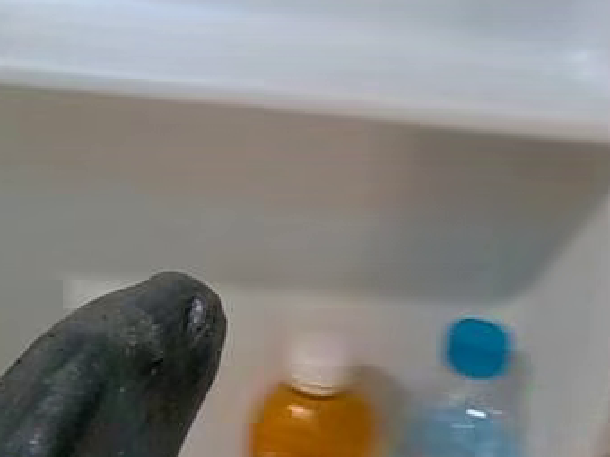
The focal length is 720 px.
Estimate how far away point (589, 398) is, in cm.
28.9
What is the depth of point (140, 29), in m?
0.252
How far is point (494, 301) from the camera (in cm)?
31.7
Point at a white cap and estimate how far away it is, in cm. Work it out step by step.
Position in the image: (320, 368)
Edges: (287, 363), (352, 363)
Apparent span = 352 - 287 = 65 px
Actual span ≈ 2.8 cm
Distance = focal length · actual span / apparent span = 720 · 2.8 / 65 = 31.0 cm
